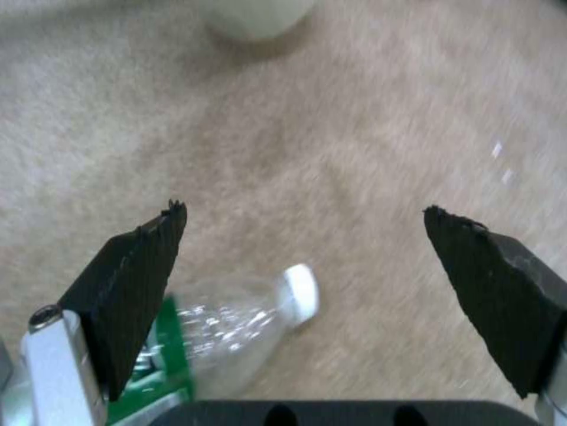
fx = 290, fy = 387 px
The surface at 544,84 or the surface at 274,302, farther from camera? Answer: the surface at 544,84
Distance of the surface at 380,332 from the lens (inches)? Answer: 9.1 inches
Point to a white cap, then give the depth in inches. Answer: 299,291, 7.7 inches
